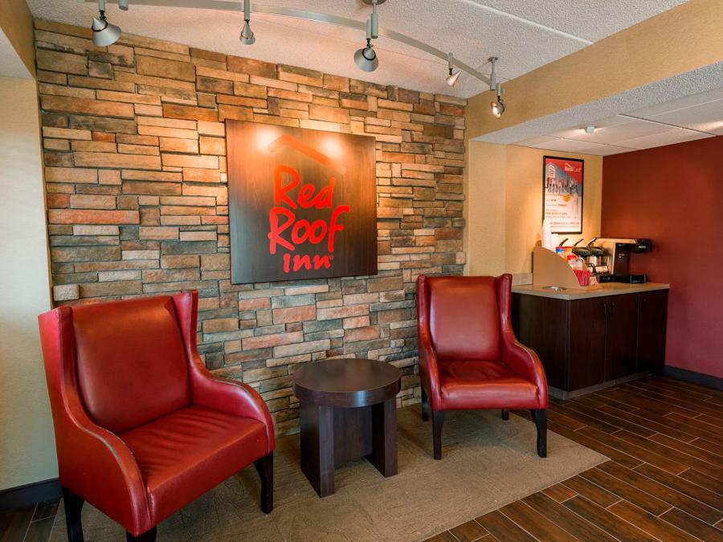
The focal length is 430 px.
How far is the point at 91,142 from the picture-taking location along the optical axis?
2.31 metres

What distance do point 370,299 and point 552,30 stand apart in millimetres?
2042

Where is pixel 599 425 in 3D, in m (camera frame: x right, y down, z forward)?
(1.70, 1.11, 3.04)

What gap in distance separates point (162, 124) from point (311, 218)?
105 centimetres

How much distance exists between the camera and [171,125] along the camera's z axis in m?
2.51

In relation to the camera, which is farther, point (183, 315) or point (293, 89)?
point (293, 89)

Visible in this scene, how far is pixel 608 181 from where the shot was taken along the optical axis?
4602mm

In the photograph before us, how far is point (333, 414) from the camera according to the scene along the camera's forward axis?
2.36 m

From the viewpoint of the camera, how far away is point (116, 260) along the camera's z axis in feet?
7.91

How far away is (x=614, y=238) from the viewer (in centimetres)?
439

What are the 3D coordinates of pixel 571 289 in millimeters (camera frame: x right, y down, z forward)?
(1813, 159, 3674)

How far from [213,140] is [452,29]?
153cm

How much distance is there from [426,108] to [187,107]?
182 centimetres

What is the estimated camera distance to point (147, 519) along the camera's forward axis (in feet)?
5.05

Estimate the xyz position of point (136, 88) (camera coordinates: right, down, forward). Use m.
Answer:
(-1.28, -1.03, 2.41)

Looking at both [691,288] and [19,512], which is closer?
[19,512]

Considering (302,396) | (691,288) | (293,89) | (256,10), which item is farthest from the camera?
(691,288)

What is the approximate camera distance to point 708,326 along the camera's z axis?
3.87m

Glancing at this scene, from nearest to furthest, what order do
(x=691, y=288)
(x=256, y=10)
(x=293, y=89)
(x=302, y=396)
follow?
(x=256, y=10) → (x=302, y=396) → (x=293, y=89) → (x=691, y=288)

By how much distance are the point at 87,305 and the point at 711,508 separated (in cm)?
321

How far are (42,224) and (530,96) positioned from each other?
3.06 m

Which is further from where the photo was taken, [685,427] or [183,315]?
[685,427]

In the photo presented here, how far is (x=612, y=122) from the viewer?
10.9 ft
